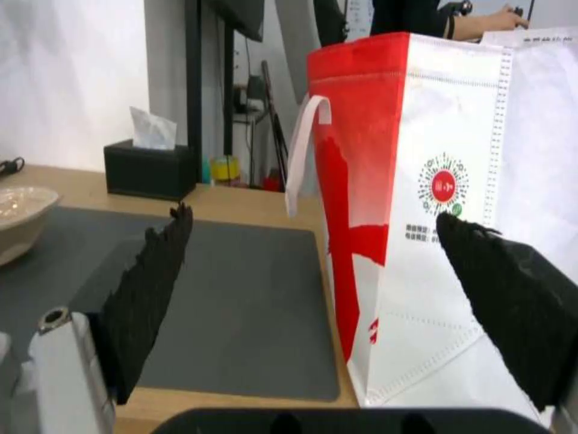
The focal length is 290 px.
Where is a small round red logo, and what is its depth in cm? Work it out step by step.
Position in the image: (444, 181)
Endpoints: (431, 186), (455, 186)
Size in the image = 455 − 431 = 24 px
True size ≈ 2.2 cm
Depth = focal length × true size / size in the image = 290 × 2.2 / 24 = 26.6 cm
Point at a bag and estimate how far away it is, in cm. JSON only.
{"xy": [404, 112], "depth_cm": 26.0}
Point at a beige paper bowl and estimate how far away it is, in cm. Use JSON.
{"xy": [27, 216], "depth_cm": 44.7}
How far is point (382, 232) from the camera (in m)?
0.280
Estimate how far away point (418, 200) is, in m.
0.268
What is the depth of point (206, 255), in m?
0.560
